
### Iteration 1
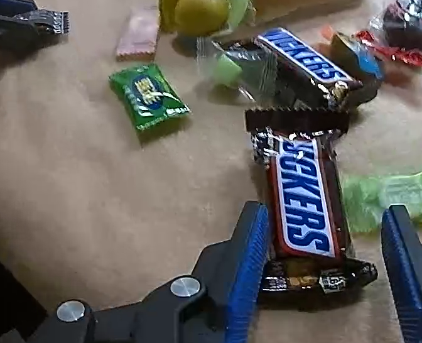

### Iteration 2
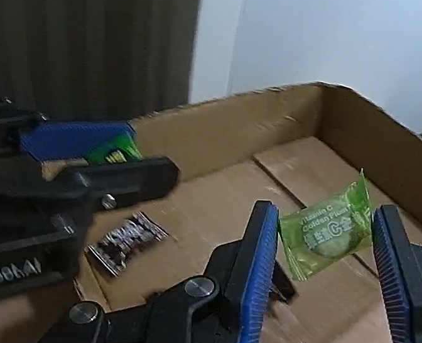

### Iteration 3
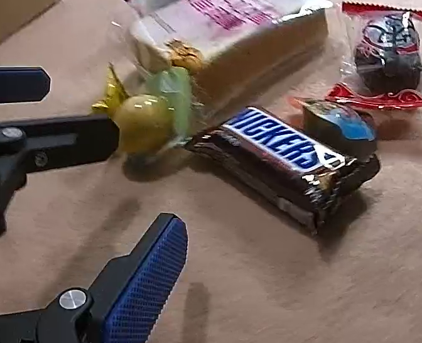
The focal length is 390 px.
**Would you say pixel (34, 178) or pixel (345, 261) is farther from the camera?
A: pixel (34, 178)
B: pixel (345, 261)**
A

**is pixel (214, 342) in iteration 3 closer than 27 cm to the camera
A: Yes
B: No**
A

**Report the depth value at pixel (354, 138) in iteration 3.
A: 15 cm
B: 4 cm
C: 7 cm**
A

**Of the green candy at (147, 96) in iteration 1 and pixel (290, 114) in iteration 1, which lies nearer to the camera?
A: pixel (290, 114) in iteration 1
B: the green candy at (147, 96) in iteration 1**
A

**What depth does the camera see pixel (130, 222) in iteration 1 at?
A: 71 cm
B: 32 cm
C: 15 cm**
C

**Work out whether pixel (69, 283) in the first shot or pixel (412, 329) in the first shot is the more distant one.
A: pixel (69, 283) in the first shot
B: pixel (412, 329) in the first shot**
A

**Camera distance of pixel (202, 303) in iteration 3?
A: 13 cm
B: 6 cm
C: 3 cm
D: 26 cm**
A

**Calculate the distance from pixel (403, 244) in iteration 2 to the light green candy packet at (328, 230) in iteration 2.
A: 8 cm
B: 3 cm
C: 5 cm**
B

